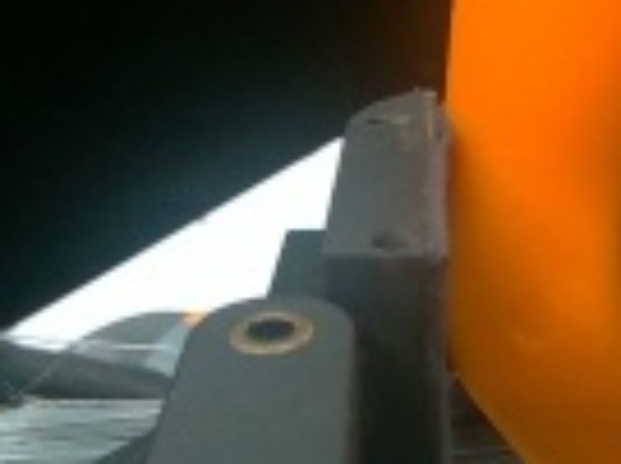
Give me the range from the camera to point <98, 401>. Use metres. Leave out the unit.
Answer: 0.20
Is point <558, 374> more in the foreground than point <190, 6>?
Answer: Yep.
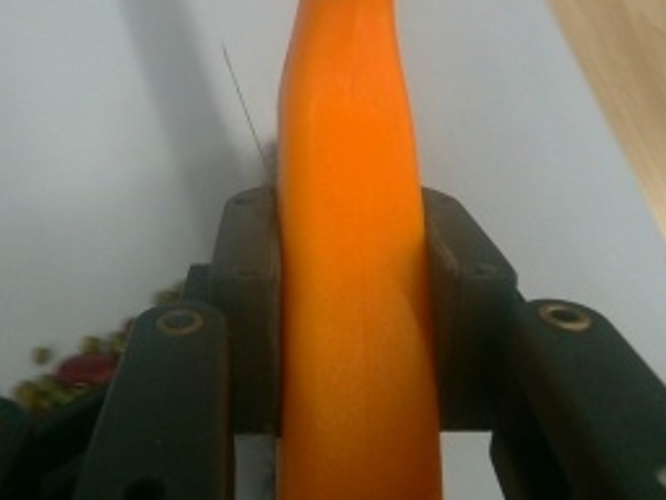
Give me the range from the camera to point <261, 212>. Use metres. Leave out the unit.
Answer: 0.10
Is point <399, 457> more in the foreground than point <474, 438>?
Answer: Yep.
